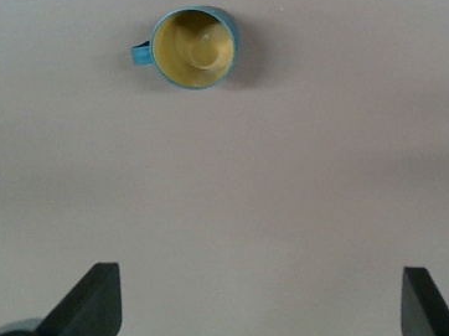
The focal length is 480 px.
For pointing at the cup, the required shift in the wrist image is up.
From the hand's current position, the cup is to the left.
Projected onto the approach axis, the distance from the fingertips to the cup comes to 0.408m.
